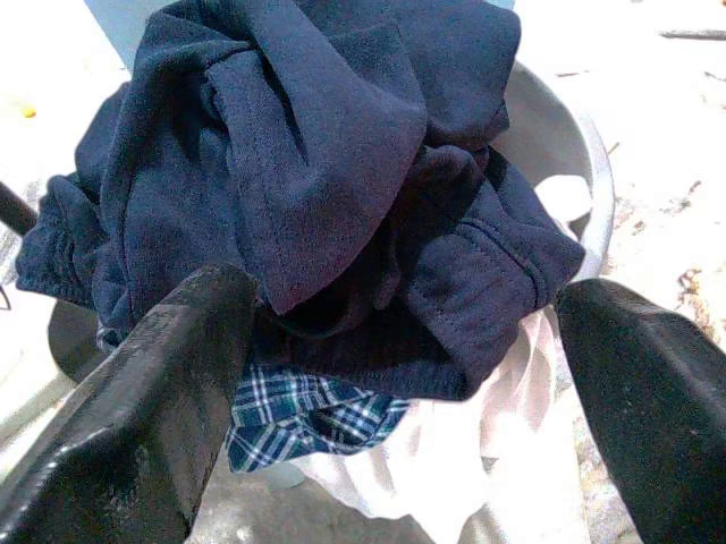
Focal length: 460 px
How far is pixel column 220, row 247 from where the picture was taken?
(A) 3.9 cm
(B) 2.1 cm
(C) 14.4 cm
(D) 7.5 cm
C
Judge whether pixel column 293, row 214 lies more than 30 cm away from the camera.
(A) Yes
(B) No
B
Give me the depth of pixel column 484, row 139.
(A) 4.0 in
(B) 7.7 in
B
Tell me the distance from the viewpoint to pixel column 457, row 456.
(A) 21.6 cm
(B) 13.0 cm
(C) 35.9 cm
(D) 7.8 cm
A
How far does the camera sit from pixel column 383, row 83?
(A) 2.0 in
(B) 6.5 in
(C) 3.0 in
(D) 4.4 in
B
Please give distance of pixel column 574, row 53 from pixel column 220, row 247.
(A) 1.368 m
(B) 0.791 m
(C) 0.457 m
A
